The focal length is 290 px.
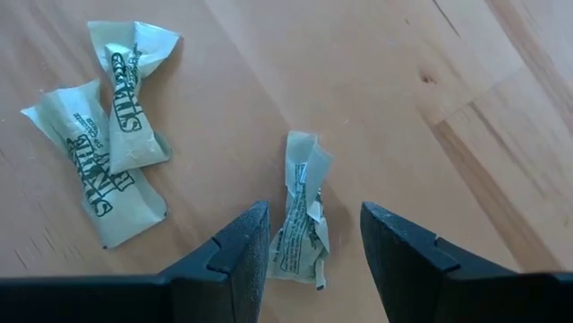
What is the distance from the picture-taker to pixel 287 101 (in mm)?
112

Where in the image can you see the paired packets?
(113, 147)

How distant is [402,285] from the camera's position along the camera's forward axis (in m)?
0.075

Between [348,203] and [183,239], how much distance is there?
0.219 ft

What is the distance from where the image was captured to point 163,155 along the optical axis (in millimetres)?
111

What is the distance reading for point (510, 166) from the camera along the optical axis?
0.111 metres

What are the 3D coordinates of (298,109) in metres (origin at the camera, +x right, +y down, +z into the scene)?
(0.003, -0.021, 0.112)

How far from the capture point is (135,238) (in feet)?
0.378

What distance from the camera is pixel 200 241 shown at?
4.52 inches

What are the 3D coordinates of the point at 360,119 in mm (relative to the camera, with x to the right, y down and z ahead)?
(27, -16, 112)

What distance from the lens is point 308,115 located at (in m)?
0.112

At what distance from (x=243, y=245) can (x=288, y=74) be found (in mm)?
69

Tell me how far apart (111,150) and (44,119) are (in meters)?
0.029

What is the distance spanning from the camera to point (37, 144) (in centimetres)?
11.5
